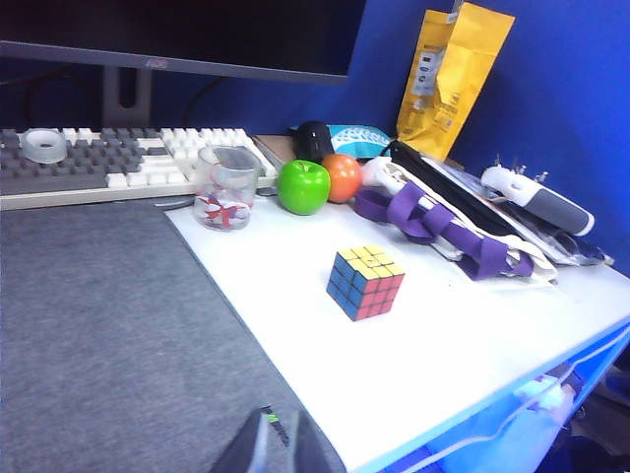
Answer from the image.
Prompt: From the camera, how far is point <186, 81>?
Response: ~70.5 centimeters

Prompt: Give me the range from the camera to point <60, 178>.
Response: ~52.2 centimeters

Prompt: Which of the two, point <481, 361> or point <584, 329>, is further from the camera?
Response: Point <584, 329>

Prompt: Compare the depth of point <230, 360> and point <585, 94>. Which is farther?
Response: Point <585, 94>

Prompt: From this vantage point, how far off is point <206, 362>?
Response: ~36.8 centimeters

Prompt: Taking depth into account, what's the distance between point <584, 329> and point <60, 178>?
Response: ~67.5 centimeters

